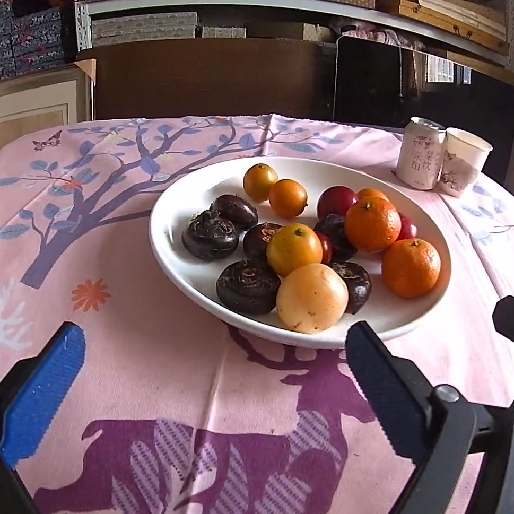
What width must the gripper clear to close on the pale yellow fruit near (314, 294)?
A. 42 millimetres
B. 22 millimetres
A. 42 millimetres

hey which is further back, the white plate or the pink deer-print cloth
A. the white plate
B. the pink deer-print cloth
A. the white plate

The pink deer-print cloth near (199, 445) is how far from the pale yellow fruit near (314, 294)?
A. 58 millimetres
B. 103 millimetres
B. 103 millimetres

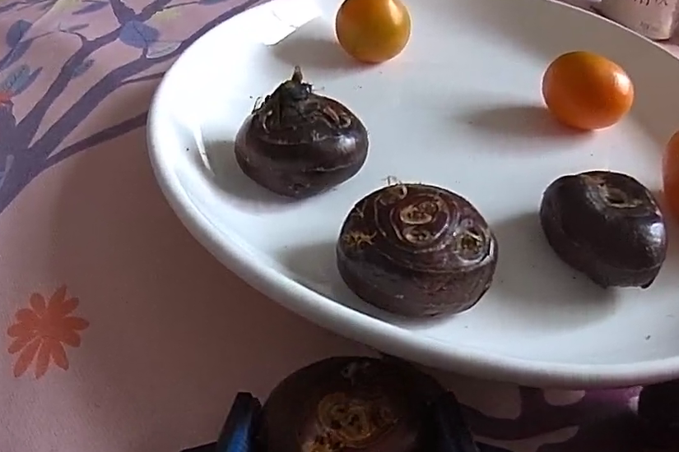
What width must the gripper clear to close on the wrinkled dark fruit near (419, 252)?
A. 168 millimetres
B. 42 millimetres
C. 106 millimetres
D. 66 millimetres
B. 42 millimetres

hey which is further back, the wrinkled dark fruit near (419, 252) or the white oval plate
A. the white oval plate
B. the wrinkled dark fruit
A. the white oval plate

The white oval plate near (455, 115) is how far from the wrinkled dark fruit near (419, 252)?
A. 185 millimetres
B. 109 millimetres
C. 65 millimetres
B. 109 millimetres

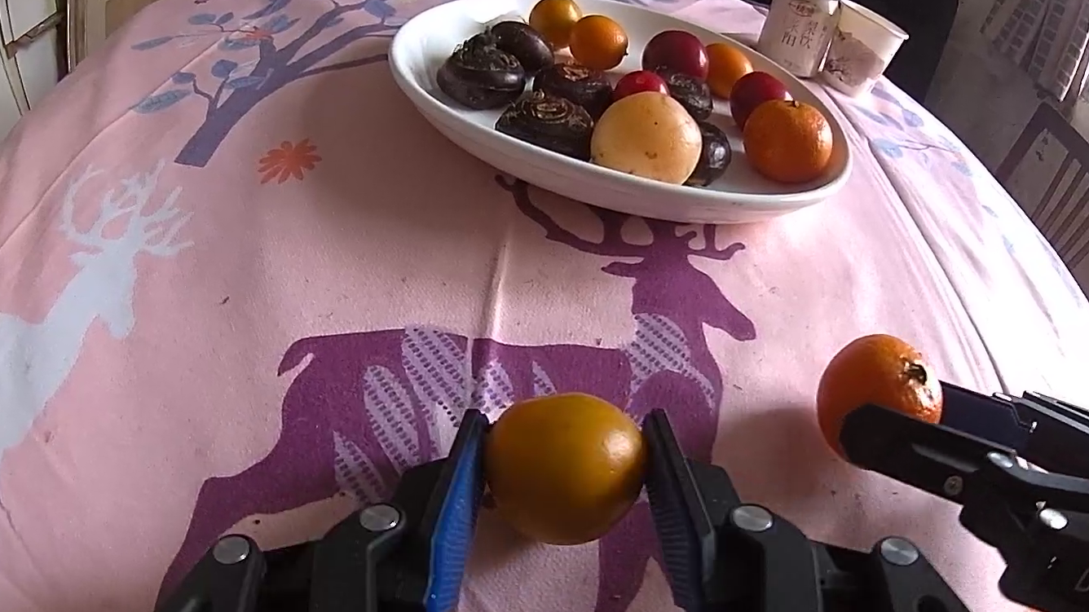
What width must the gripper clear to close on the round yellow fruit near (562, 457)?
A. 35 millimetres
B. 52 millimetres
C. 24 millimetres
A. 35 millimetres

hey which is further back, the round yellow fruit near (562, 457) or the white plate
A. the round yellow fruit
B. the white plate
B. the white plate

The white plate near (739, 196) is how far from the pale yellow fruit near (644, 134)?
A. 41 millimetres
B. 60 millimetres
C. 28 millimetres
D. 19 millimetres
A. 41 millimetres

